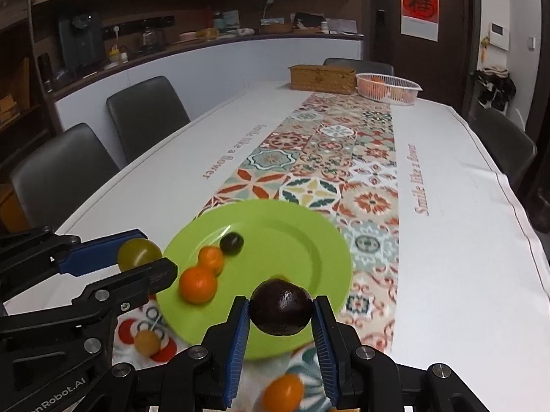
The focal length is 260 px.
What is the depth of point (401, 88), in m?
0.74
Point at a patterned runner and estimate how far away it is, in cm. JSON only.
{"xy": [329, 159], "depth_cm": 48.7}
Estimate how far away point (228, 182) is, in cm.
44.5
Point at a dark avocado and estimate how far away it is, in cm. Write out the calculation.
Location: (280, 307)
Endpoints: (251, 294), (307, 322)
Size in pixels = √((307 - 251)² + (322 - 294)²) = 63 px
True size ≈ 2.9 cm
Depth = focal length × true size / size in pixels = 260 × 2.9 / 63 = 12.0 cm
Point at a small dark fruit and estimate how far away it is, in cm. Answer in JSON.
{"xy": [231, 242], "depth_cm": 30.0}
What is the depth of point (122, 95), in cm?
84.5
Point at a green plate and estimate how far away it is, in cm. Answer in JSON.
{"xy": [289, 241], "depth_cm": 32.2}
